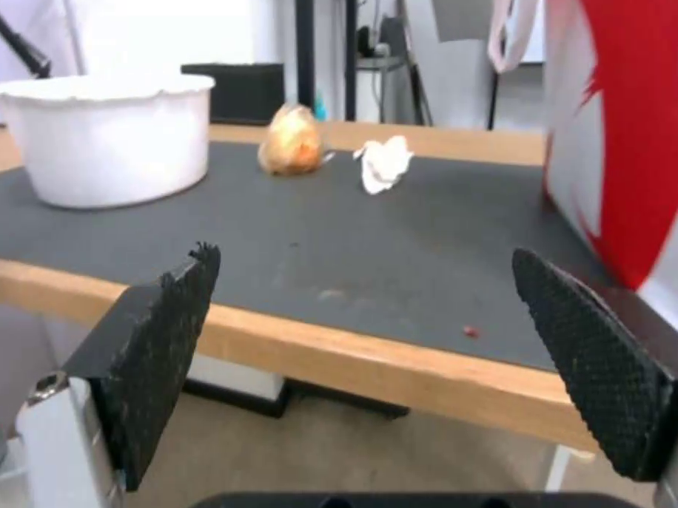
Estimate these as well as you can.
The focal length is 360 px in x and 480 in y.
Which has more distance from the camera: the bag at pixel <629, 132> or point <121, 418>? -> bag at pixel <629, 132>
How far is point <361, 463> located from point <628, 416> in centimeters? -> 113.3
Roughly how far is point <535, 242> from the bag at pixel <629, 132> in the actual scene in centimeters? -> 13.4
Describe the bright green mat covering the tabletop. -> The mat covering the tabletop is dark grey, not bright green.
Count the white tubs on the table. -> One white tub.
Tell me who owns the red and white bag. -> Can't tell from the photo.
